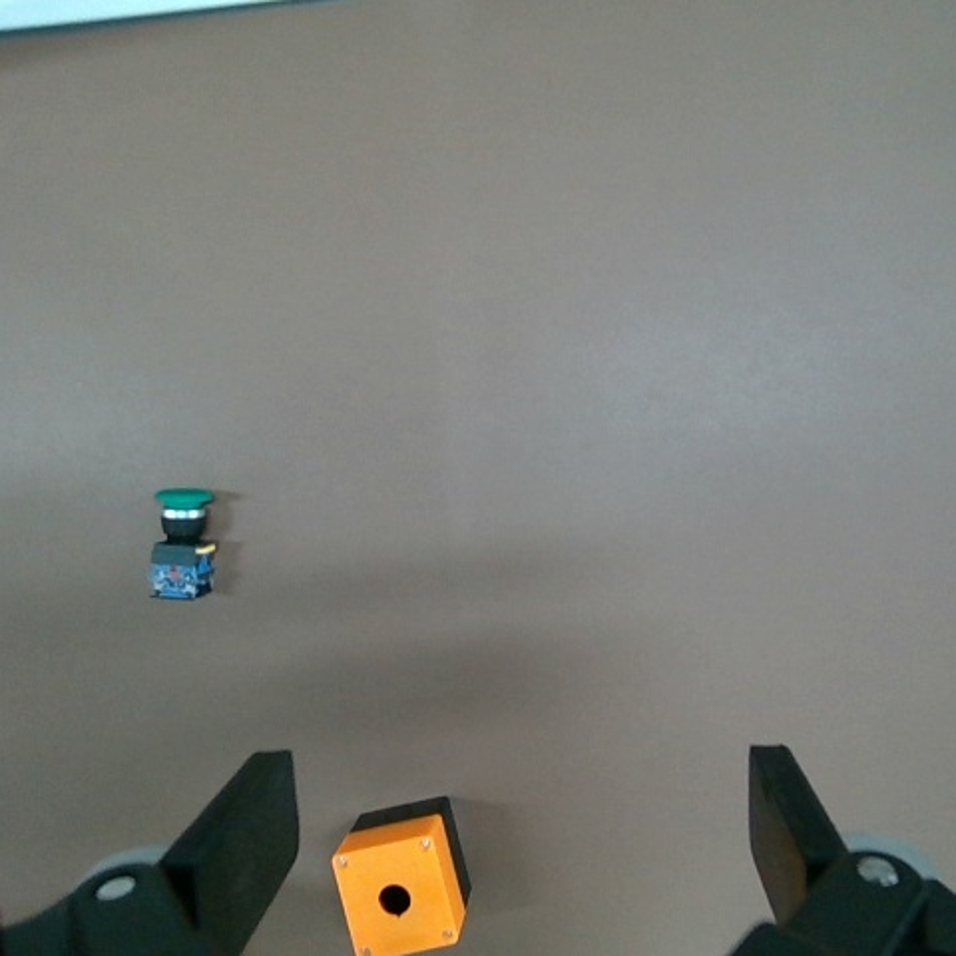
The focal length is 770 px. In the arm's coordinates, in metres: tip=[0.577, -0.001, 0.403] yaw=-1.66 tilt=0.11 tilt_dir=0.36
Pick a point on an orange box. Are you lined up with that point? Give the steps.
Orange box: at (399, 867)
Spot straight below the gripper: (581, 551)
Offset right in the picture ~ -0.126 m
Offset up in the picture ~ -0.207 m
Picture right, in the arm's axes = (cos(yaw), sin(yaw)) = (cos(-1.66), sin(-1.66)) = (-0.089, -0.996)
Picture up, in the arm's axes = (-sin(yaw), cos(yaw)) = (0.996, -0.089)
Move = offset right * picture right + offset up * picture up = -0.126 * (-0.089, -0.996) + (-0.207) * (0.996, -0.089) = (-0.195, 0.144) m
Target = tip + move = (0.577, -0.001) + (-0.195, 0.144) = (0.382, 0.143) m
Distance to move = sqrt((-0.195)**2 + 0.144**2) = 0.242 m
Lined up (within 0.02 m)? 0.242 >= 0.02, so no
